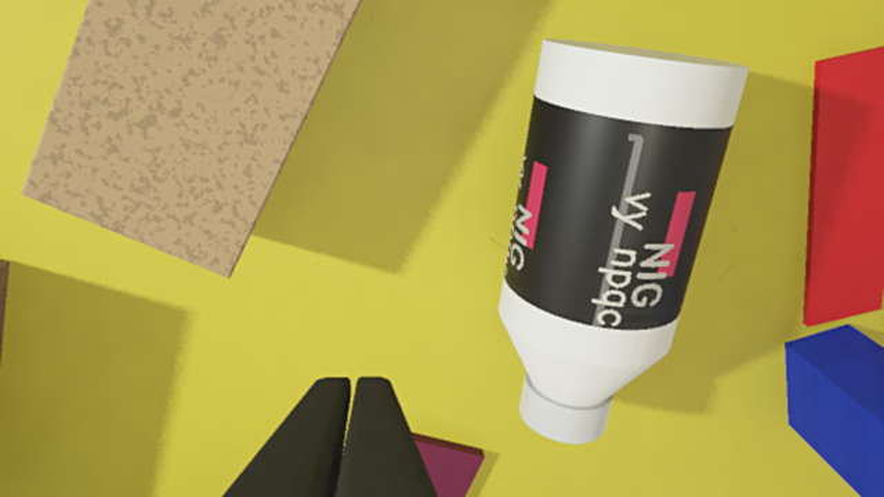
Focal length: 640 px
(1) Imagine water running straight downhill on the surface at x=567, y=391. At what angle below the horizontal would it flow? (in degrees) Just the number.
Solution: 39
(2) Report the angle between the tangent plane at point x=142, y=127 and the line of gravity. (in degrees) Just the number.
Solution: 90
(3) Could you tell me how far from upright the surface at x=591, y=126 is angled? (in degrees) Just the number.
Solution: 48
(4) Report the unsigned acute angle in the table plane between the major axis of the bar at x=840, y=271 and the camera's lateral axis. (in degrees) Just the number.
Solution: 79
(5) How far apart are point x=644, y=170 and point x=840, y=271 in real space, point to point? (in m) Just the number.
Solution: 0.13
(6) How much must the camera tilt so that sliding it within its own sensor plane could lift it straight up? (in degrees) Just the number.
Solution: 66
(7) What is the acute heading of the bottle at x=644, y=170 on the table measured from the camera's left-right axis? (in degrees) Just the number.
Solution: 83
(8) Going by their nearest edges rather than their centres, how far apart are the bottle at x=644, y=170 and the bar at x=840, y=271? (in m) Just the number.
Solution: 0.05
